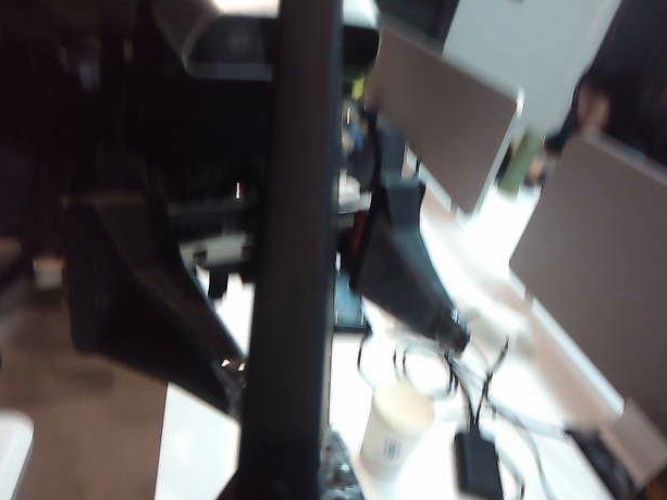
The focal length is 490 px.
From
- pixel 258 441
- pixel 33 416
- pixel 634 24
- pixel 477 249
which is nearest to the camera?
pixel 258 441

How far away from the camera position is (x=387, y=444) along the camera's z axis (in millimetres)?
538

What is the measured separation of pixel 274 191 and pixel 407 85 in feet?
5.95

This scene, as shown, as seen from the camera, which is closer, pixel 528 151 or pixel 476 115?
pixel 476 115

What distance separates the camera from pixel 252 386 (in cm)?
6.6

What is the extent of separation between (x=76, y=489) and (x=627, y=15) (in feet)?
13.52

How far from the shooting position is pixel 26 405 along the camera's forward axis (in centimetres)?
137.1

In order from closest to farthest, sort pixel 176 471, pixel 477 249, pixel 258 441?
pixel 258 441
pixel 176 471
pixel 477 249

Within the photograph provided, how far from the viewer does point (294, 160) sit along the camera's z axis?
71mm

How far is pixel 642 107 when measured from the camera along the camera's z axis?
1728 mm

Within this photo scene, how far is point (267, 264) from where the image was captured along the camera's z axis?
0.07m

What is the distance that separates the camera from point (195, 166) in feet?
0.64

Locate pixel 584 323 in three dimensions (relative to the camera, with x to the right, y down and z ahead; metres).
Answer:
(0.448, 0.131, 0.877)

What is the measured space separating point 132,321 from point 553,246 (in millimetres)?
955

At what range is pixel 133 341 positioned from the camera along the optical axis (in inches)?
6.48

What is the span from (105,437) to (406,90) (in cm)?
144.8

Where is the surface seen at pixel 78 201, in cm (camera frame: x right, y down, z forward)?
(-7.9, -1.5, 15.6)

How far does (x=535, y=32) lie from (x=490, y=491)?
11.770 ft

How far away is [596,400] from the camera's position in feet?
2.66

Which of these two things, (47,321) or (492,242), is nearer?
(492,242)

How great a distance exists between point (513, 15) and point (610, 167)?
3100 mm

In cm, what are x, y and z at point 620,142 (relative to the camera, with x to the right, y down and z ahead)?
(105.3, -39.3, 179.9)

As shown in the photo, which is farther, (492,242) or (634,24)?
(634,24)
